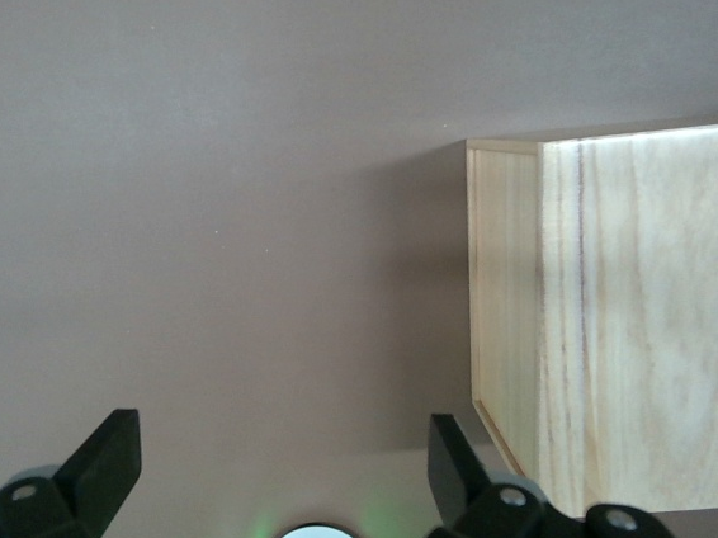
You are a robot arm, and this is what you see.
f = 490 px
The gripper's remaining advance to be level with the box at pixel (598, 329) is 0.241 m.
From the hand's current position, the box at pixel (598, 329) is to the right.
